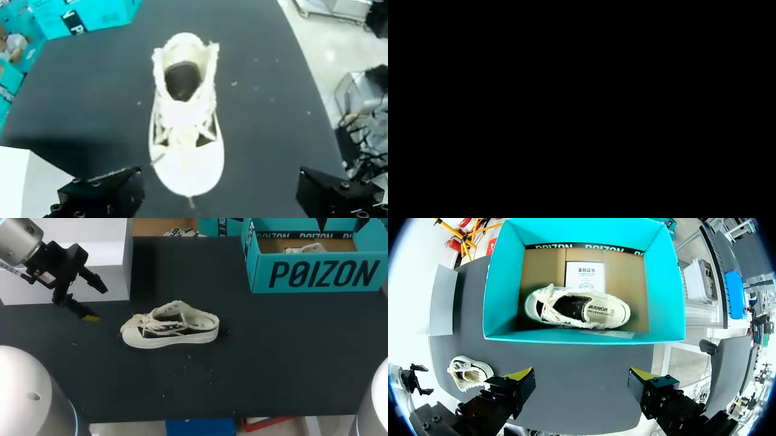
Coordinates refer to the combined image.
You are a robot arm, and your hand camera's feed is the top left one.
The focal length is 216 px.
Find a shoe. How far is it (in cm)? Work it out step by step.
Position in the image: (184, 112)
Edges: (150, 119), (217, 119)
Apparent size = 217 - 150 = 67 px
Real size ≈ 8.1 cm
Distance = focal length × real size / apparent size = 216 × 8.1 / 67 = 26.1 cm
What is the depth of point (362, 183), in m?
0.073
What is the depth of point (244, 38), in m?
0.446
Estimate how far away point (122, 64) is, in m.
0.390
